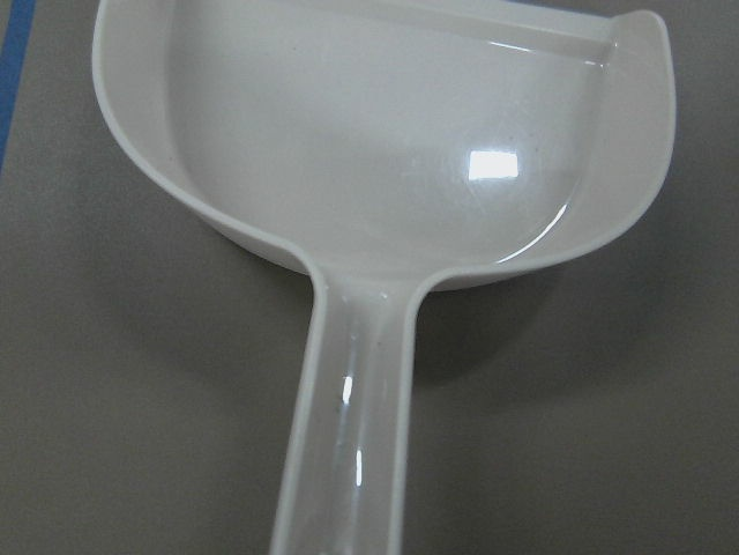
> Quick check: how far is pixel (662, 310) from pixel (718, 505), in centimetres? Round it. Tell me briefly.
Between pixel (662, 310) and pixel (718, 505), the distance is 8 cm.
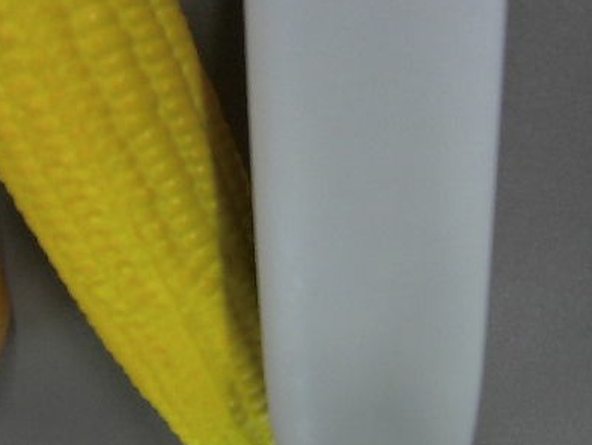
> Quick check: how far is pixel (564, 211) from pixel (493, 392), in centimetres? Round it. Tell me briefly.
Between pixel (564, 211) and pixel (493, 392), the distance is 5 cm.
